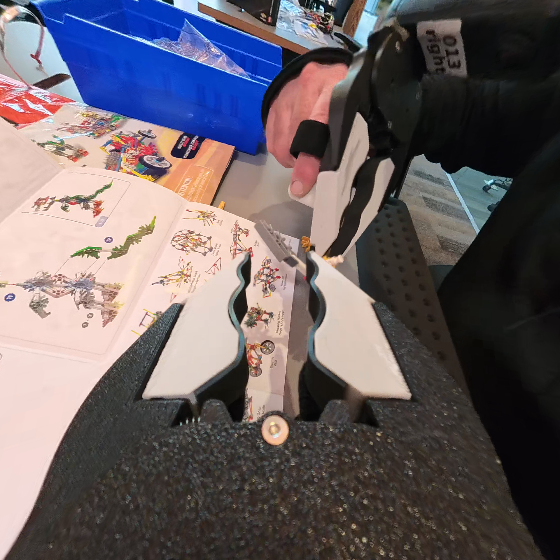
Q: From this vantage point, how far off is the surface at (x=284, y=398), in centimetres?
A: 20.3 centimetres from the camera.
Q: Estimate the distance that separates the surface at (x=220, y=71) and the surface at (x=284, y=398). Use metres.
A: Estimated: 0.389 metres.
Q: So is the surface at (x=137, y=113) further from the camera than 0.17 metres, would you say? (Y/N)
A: Y.
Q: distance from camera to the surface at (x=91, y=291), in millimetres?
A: Depth: 202 millimetres.
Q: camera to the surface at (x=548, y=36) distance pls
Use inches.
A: Roughly 4.4 inches from the viewpoint.
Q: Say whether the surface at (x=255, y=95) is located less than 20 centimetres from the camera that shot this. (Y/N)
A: N.
